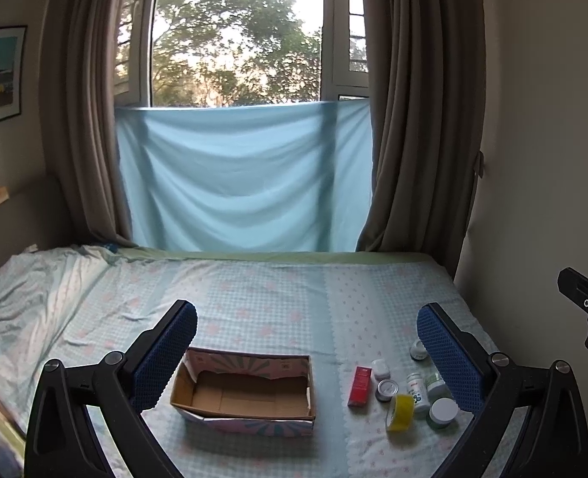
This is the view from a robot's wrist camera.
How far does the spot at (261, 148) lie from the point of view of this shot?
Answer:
~1125 mm.
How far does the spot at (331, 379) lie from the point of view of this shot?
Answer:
~615 mm.
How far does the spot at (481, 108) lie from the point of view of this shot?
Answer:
~749 mm.
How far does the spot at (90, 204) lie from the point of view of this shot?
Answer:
~982 mm.
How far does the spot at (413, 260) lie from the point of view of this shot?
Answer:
~1045 mm.
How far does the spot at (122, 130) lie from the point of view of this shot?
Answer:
~1051 mm.
